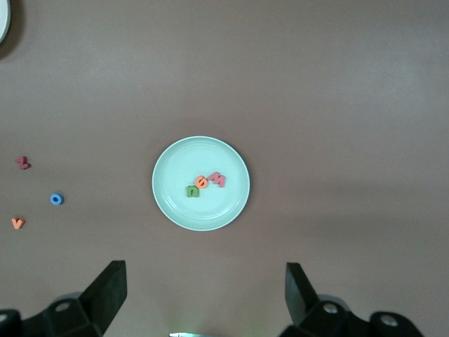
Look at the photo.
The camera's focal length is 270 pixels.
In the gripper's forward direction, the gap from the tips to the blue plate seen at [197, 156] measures 40.1 centimeters.
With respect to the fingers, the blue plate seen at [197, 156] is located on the left.
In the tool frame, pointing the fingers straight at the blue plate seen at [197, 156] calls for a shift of 4.4 centimeters to the left and 4.1 centimeters up.
